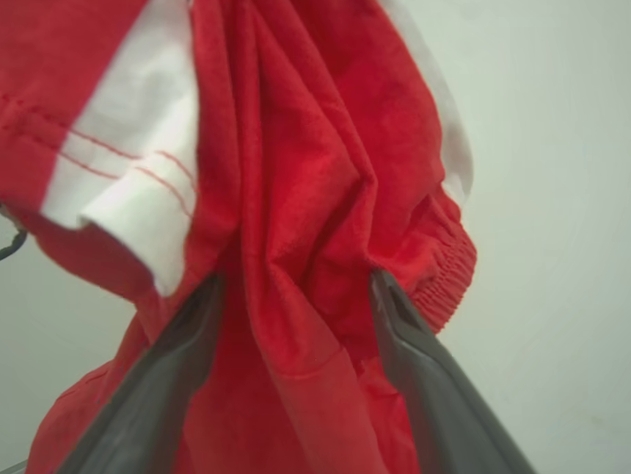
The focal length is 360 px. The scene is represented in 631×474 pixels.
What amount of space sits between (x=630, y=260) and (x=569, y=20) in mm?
275

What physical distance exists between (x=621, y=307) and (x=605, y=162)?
171 mm

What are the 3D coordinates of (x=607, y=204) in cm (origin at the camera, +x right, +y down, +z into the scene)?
(33.5, -3.7, 40.5)

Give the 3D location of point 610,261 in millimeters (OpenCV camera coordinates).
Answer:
(348, 28, 410)

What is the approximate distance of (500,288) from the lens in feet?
1.731

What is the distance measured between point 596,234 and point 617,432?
0.266 metres

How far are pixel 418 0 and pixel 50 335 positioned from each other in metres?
0.768

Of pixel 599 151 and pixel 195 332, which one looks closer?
pixel 195 332

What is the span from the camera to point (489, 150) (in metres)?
0.506

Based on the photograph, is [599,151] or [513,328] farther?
[513,328]

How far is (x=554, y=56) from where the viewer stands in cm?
42.0

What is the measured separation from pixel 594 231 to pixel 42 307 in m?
0.789

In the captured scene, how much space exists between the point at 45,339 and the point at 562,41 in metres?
0.825

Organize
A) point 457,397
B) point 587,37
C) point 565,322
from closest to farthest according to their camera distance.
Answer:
point 457,397
point 587,37
point 565,322

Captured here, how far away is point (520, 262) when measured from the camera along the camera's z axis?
0.498 metres

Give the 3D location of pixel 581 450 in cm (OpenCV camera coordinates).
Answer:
(38.3, 30.4, 47.0)

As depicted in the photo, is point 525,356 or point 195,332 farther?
point 525,356

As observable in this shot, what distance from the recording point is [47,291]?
55.1cm

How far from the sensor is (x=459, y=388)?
0.221 feet

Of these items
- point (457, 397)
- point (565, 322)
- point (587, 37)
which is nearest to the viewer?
point (457, 397)

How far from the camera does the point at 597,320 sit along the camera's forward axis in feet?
1.412

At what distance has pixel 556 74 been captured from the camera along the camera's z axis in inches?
16.62

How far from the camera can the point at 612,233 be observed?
1.330 feet
